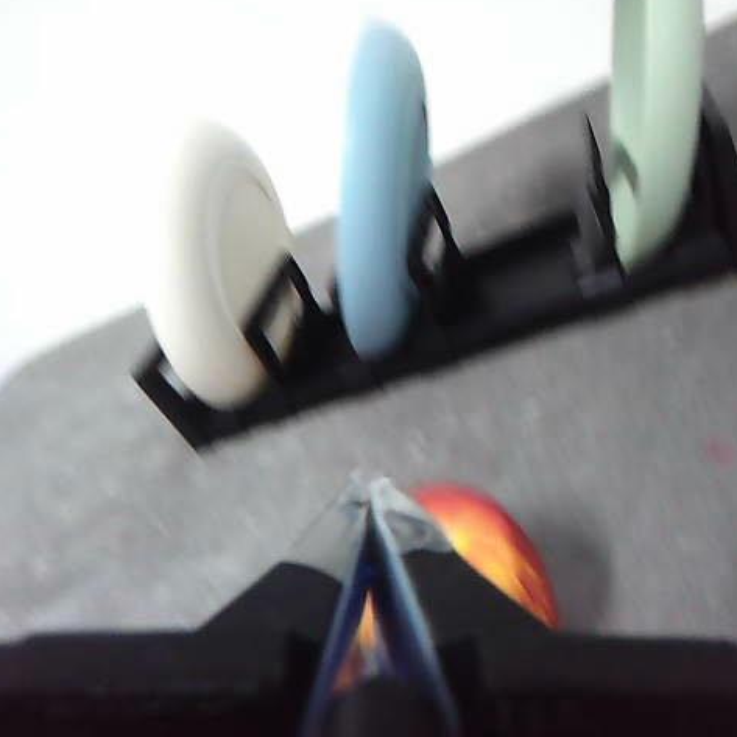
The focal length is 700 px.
Input: Which gripper-frame move puts the fingers right at the blue plate located at (387, 164)? Roughly is fine.
Output: 1 cm right, 4 cm up, 26 cm forward
